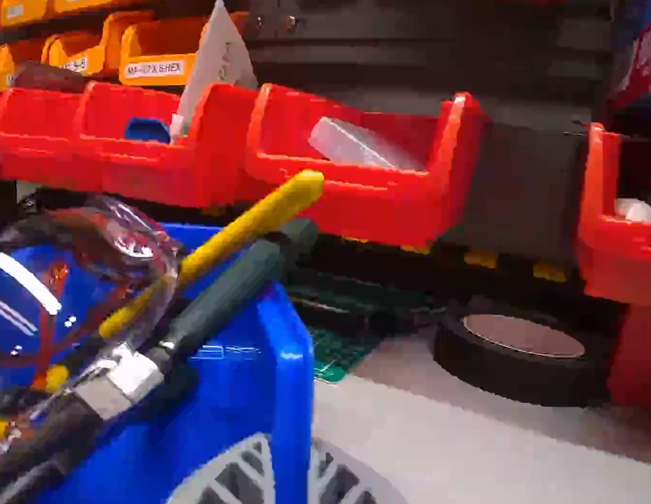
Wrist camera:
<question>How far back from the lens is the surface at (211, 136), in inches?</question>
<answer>About 10.6 inches</answer>
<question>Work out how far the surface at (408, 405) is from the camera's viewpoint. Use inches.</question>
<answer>About 9.4 inches</answer>
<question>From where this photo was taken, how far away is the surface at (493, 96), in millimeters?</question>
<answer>About 369 millimeters</answer>
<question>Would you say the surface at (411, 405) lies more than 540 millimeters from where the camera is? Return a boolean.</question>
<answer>False</answer>
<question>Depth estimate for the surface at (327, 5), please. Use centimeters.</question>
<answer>About 41.0 centimeters</answer>
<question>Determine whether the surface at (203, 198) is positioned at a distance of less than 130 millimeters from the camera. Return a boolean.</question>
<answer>False</answer>
